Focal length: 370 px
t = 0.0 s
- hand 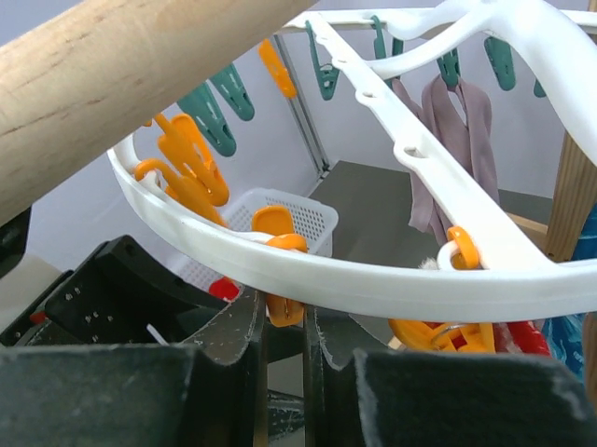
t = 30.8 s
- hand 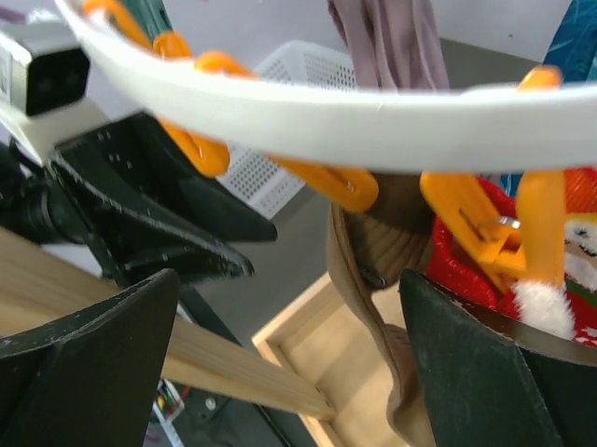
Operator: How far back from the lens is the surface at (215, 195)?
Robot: About 23.7 centimeters
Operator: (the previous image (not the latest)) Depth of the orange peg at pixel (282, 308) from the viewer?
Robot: About 12.0 centimeters
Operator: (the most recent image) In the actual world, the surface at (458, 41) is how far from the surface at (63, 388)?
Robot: About 84.8 centimeters
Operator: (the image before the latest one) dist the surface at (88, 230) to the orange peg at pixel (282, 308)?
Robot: About 59.8 centimeters
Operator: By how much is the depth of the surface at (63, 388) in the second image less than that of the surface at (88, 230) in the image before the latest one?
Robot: 53.3 centimeters
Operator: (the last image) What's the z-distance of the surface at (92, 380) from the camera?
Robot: About 8.5 centimeters
